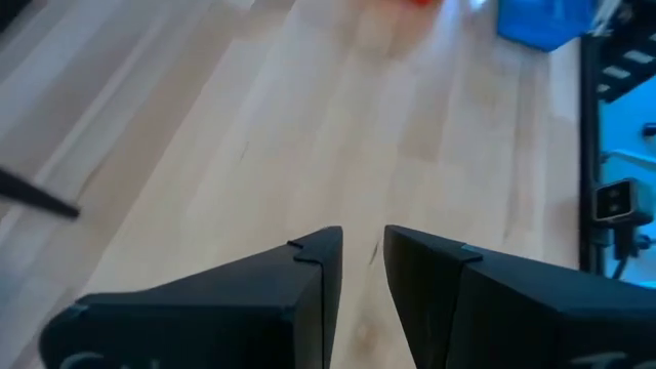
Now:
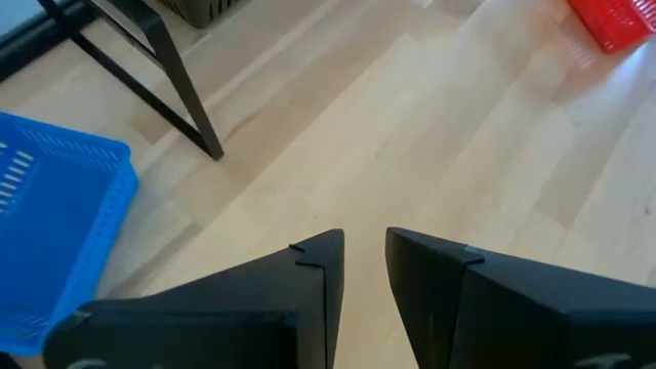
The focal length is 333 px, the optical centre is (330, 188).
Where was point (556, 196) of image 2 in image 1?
[416, 137]
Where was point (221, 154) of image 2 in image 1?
[78, 211]
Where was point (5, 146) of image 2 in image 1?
out of view
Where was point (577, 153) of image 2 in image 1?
[423, 94]
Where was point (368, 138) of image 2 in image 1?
[227, 145]
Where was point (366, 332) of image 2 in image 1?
hidden
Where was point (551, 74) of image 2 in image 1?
[381, 34]
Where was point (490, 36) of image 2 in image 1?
[316, 17]
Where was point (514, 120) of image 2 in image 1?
[359, 84]
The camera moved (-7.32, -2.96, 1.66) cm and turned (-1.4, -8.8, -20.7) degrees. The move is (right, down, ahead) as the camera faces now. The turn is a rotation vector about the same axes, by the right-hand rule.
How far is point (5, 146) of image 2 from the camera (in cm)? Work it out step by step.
In image 1: out of view, so can't triangulate
Depth ≈ 26.2 cm
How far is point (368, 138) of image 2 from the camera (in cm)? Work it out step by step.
In image 1: (227, 145)
Lens distortion: small
Without the rotation = (227, 145) rotated by (1.4, 8.8, 20.7) degrees = (302, 114)
Disparity in x = 302 - 368 = -66 px
Pixels from centre = 302 - 330 = -28 px
Depth = (focal length · move right - pixels from centre · move ahead) / disparity = (333 · (-7.32) - (-28) · 1.66) / (-66) = (-2437.56 - (-46.48)) / (-66) = -2391.08 / (-66) = 36.2 cm
